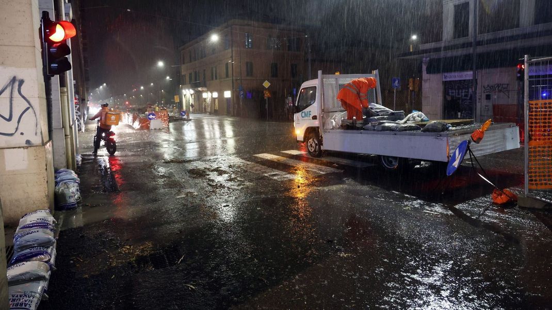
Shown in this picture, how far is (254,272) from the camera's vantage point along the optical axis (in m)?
4.05

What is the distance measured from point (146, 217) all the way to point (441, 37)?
959 inches

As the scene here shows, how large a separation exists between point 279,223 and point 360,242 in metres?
1.33

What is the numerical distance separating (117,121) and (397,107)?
94.5 feet

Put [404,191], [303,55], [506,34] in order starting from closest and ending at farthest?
[404,191]
[506,34]
[303,55]

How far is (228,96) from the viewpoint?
171 feet

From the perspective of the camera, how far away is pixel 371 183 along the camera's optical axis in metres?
8.12

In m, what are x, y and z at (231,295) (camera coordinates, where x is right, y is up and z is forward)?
(-0.42, -1.35, 3.59)

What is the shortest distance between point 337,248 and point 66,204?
489 cm

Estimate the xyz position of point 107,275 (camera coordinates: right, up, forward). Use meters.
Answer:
(-1.85, -1.32, 4.08)

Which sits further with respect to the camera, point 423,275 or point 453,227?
point 453,227

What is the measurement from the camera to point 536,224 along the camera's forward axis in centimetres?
524

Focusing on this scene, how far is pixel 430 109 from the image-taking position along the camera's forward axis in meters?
25.9

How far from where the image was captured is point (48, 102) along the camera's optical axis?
22.7ft

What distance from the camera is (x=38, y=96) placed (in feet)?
19.3

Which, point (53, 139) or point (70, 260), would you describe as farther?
point (53, 139)

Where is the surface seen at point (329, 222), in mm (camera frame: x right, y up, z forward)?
(808, -1019, 5641)

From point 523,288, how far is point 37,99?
688cm

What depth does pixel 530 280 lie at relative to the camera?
3.70 m

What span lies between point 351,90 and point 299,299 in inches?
286

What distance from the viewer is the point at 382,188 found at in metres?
7.63

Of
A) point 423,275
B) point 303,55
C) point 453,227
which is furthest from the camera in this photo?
point 303,55

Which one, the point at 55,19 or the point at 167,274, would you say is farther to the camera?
the point at 55,19
